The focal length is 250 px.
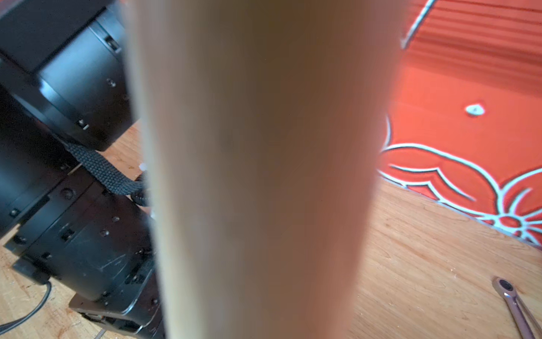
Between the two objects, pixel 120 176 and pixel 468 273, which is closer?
pixel 120 176

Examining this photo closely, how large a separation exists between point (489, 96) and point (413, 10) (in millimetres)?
149

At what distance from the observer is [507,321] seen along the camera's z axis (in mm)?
297

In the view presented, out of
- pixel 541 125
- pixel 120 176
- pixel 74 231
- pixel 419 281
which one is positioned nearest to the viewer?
pixel 74 231

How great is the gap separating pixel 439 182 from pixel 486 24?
21.5cm

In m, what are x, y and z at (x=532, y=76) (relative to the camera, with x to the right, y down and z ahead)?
(0.317, -0.104, 0.342)

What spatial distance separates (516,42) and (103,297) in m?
0.487

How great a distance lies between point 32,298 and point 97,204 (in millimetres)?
216

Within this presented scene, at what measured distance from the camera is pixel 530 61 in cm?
33.7

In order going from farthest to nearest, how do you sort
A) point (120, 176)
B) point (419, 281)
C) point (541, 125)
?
point (541, 125) → point (419, 281) → point (120, 176)

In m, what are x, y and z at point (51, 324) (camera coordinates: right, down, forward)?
(-0.218, 0.144, 0.224)

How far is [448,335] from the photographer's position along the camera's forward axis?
0.905 feet

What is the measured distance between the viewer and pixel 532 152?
1.220ft

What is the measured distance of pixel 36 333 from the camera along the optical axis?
217 mm

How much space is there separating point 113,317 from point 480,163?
1.621 ft

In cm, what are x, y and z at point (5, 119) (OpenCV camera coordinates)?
(-12.4, -2.2, 10.7)

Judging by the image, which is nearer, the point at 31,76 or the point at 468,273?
the point at 31,76

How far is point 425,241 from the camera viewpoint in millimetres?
370

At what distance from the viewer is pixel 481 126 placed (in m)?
0.389

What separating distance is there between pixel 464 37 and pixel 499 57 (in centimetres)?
4.6

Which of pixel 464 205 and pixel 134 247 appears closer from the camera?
pixel 134 247

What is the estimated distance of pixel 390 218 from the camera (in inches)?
15.46

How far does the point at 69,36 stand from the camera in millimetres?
104
